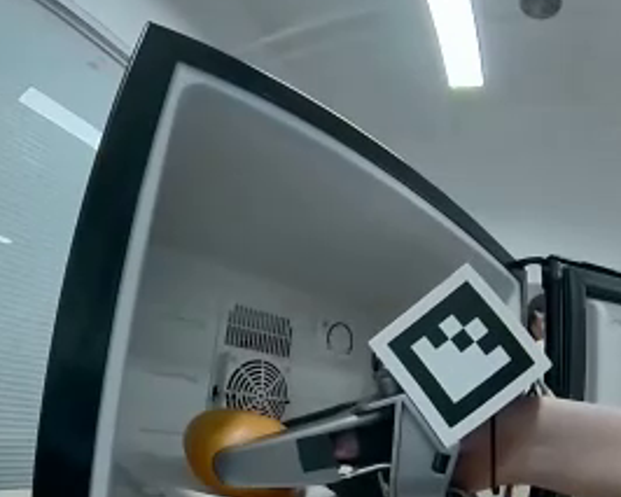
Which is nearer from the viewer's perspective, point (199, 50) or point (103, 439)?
point (103, 439)

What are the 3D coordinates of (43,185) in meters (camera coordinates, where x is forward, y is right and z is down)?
(0.994, -0.842, -0.268)

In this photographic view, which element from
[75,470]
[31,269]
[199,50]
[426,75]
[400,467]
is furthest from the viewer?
[426,75]

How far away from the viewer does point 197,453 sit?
0.602ft

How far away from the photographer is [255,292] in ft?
1.295

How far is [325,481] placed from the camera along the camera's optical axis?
0.162 m

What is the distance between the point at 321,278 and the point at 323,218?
120mm

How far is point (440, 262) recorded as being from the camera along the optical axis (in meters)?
0.341

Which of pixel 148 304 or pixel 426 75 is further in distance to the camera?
pixel 426 75

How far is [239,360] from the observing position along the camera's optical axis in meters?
0.352

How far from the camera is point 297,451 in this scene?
0.551 ft

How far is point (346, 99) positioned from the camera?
296.9 centimetres

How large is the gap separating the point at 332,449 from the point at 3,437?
1.102 meters

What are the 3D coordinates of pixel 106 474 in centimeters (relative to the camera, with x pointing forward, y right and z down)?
(9.5, -7.4, 8.0)

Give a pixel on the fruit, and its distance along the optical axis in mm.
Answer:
(208, 439), 188 mm

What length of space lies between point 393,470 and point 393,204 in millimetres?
180

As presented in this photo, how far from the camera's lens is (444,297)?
7.04 inches

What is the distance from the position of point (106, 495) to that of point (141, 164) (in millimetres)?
139
